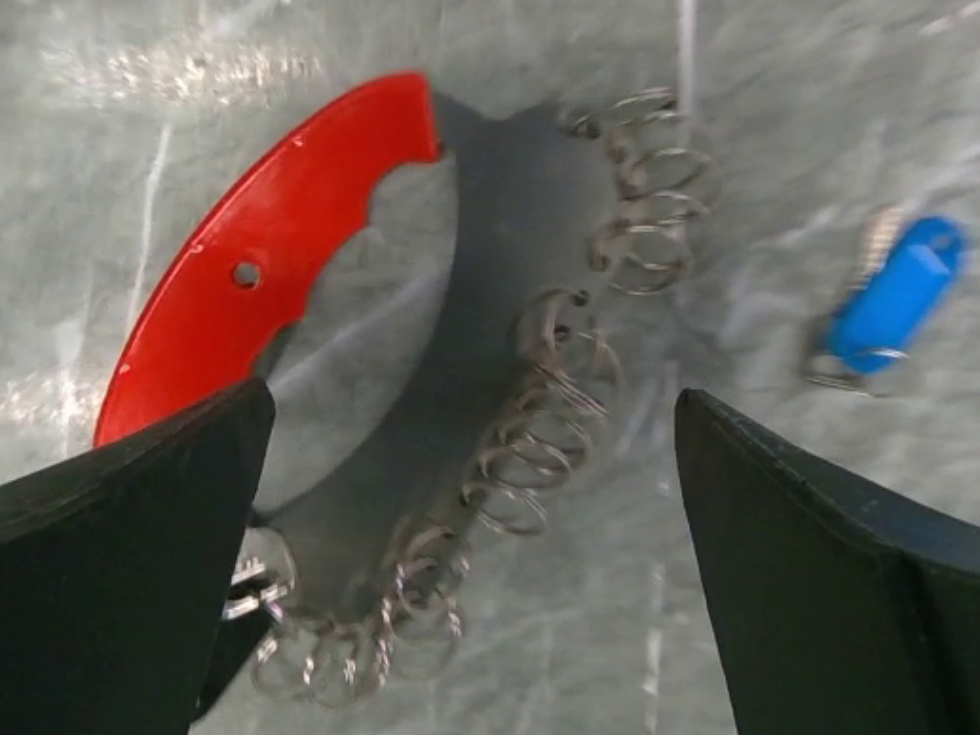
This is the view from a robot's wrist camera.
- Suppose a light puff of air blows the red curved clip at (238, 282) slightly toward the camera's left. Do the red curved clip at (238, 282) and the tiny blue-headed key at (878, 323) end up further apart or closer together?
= further apart
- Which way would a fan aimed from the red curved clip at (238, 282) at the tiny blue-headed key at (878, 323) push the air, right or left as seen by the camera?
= right
